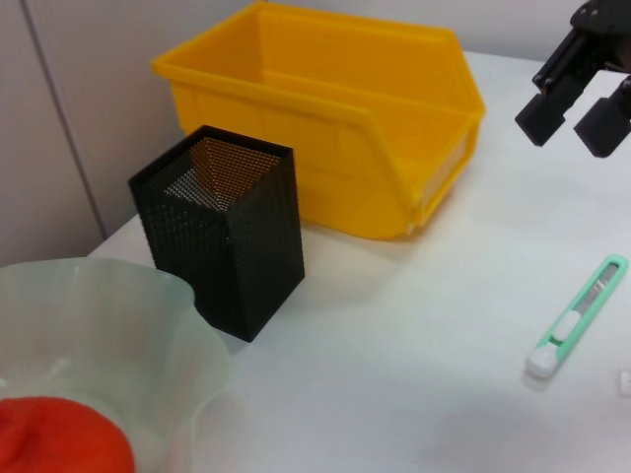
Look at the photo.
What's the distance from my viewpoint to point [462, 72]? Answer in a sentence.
Point [462, 72] has a depth from the camera of 46.4 cm.

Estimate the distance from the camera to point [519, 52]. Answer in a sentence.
The picture puts point [519, 52] at a depth of 71.5 cm.

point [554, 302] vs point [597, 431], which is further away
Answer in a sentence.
From the camera's viewpoint, the farther of point [554, 302] and point [597, 431] is point [554, 302].

